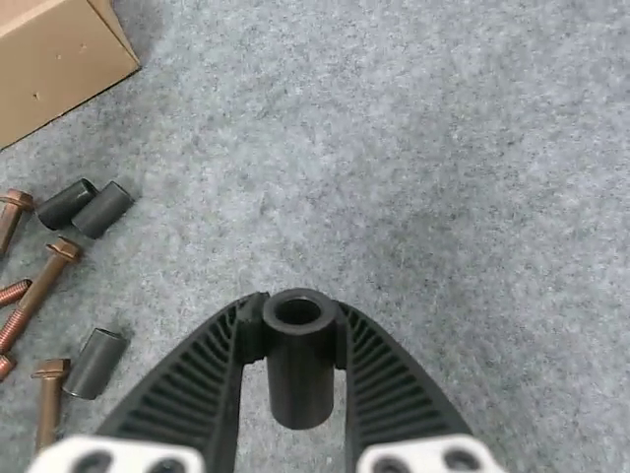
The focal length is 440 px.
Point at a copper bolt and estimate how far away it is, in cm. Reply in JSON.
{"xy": [51, 371], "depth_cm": 23.6}
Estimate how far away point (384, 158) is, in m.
0.265
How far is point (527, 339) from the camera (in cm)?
21.8
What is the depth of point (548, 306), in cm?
22.1
